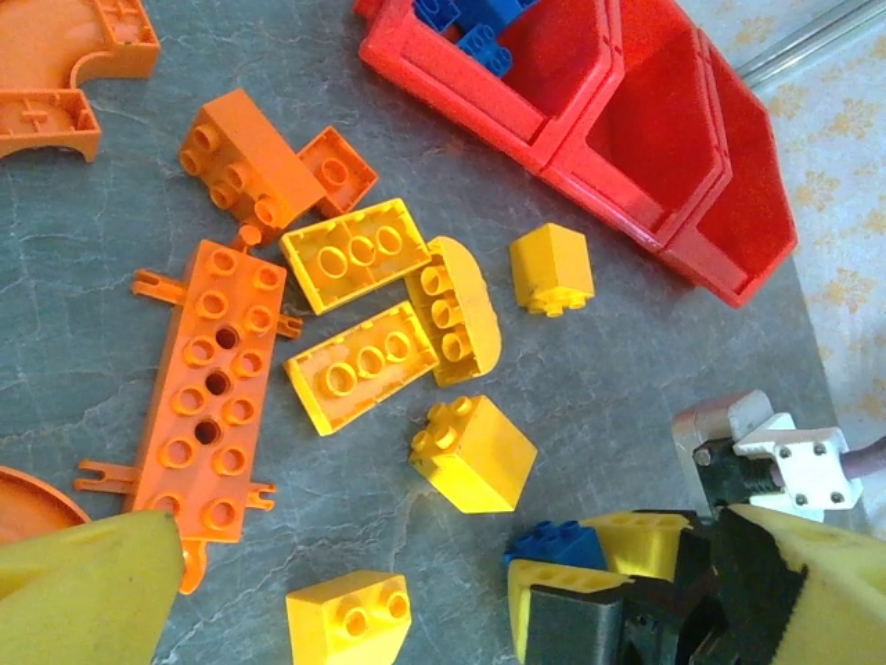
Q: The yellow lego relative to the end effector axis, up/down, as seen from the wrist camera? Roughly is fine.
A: Down 8 cm
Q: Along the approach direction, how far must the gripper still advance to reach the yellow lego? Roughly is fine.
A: 4 cm
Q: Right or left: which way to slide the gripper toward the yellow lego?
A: Left
